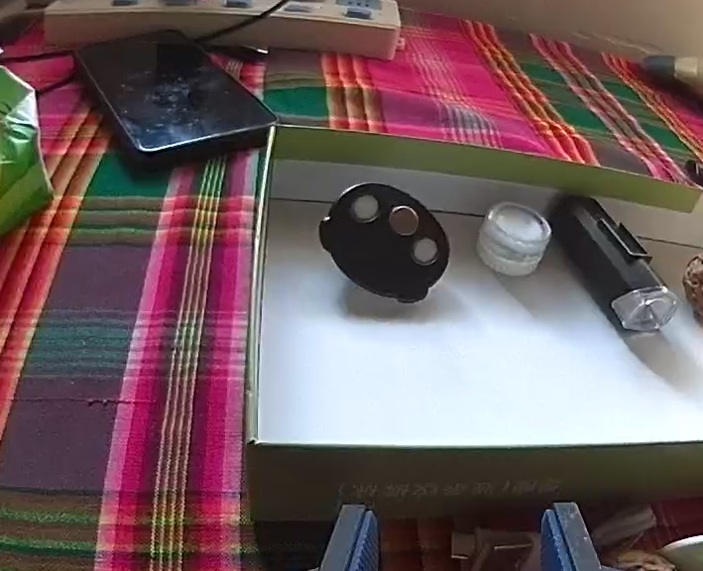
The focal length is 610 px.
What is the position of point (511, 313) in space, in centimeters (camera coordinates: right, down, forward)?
(5.9, 1.0, 22.3)

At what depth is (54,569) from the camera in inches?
5.24

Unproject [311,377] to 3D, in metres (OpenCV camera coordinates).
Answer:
(-0.013, 0.028, 0.188)

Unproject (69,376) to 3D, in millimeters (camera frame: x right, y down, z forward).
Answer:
(-91, 26, 179)

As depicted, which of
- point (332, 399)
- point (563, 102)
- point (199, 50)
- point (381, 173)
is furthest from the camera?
point (563, 102)

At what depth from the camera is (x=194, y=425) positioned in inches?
6.76

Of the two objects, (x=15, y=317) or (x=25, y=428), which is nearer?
(x=25, y=428)

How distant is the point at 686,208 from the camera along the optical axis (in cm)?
26.7

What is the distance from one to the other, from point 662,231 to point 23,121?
0.963ft

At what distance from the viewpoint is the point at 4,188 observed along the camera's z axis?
20.6 cm

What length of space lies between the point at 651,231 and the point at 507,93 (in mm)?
168

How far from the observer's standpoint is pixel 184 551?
0.468ft

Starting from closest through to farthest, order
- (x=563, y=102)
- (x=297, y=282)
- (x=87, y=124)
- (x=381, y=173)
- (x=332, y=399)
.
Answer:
(x=332, y=399) < (x=297, y=282) < (x=381, y=173) < (x=87, y=124) < (x=563, y=102)

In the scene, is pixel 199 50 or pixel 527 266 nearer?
pixel 527 266

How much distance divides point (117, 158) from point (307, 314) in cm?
13.6

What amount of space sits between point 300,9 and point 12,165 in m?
0.25

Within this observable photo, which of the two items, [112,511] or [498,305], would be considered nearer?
[112,511]

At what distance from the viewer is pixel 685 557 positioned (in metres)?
0.13

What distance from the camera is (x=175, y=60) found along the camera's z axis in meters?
0.34

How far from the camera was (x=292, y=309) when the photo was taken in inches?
8.20

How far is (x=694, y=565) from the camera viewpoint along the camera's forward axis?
0.13 meters

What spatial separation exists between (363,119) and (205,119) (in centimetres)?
8.6

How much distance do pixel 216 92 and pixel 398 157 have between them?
0.12 metres
